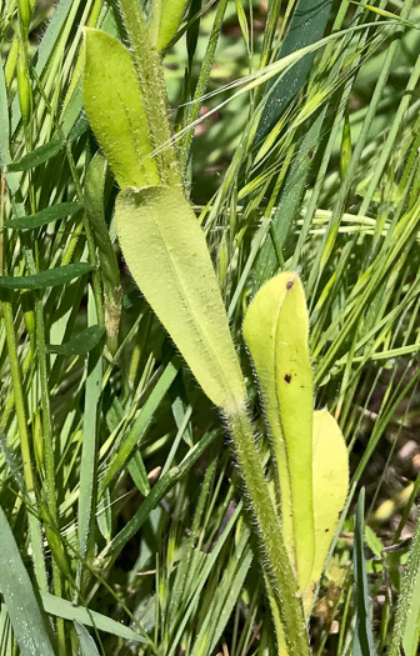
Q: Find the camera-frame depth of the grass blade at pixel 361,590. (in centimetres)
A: Roughly 14.1 cm from the viewpoint.
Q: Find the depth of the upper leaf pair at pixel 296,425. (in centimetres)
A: Roughly 14.8 cm from the viewpoint.
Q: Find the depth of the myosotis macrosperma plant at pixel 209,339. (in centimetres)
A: Roughly 14.6 cm from the viewpoint.
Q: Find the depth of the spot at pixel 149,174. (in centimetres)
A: Roughly 14.1 cm from the viewpoint.
